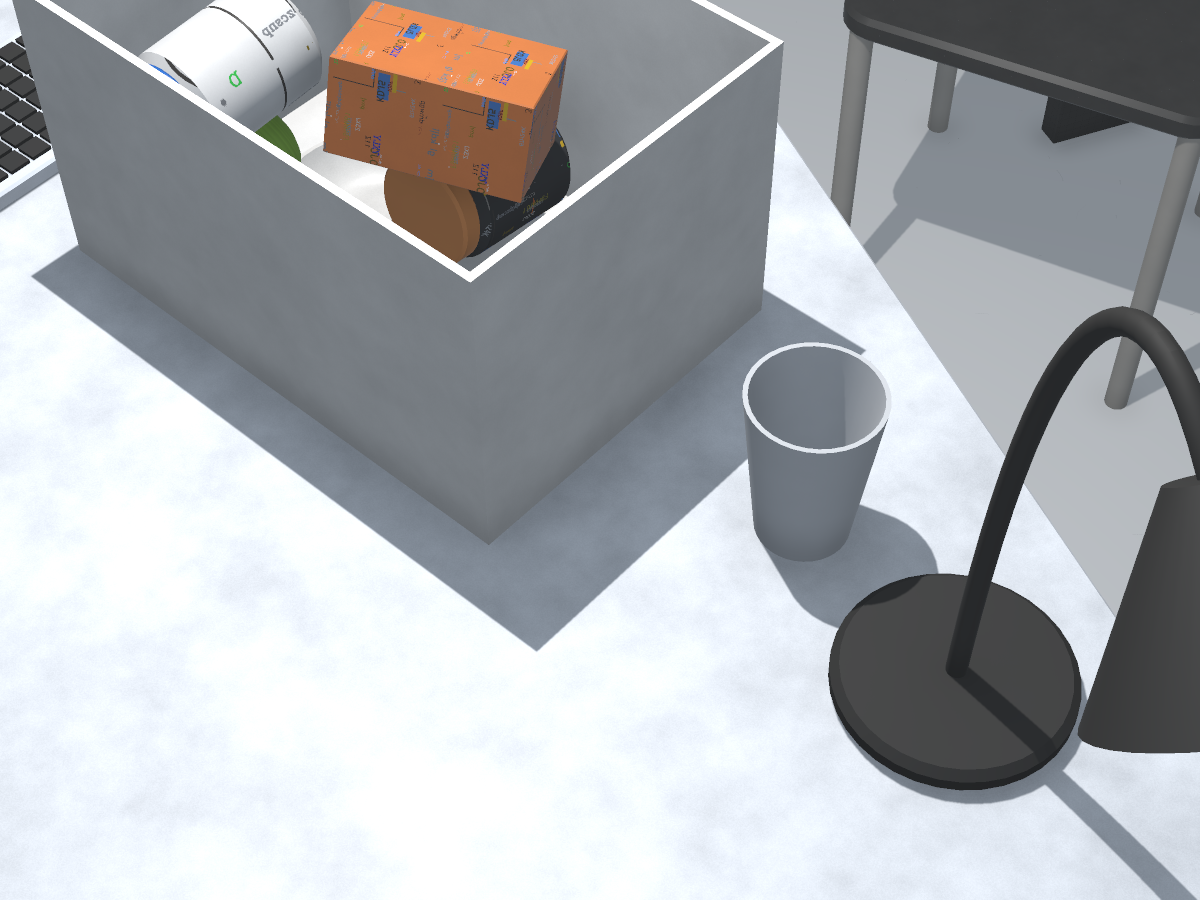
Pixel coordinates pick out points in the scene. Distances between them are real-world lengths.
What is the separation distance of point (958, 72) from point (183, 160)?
1913mm

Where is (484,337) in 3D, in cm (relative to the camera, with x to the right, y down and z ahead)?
(-6.1, -6.0, 108.4)

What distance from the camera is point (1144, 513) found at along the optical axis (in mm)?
2385

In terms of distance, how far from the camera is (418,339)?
3.672ft

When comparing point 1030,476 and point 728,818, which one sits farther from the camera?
point 1030,476

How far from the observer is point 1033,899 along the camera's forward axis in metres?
1.061

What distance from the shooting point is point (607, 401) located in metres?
1.234

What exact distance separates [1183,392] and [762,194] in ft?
1.626

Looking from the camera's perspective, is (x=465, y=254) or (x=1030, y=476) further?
(x=1030, y=476)

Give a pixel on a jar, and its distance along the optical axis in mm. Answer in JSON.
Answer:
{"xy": [242, 57], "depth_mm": 1239}

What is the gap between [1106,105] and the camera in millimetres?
2175

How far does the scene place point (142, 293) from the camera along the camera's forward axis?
1346 mm

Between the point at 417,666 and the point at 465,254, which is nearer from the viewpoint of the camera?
the point at 417,666

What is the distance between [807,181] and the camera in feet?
4.653

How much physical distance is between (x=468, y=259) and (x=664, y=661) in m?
0.346

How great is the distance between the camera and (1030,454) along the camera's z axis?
0.964 metres

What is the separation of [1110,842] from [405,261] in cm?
48.5

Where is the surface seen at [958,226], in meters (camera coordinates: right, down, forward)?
(0.475, -0.296, 2.700)
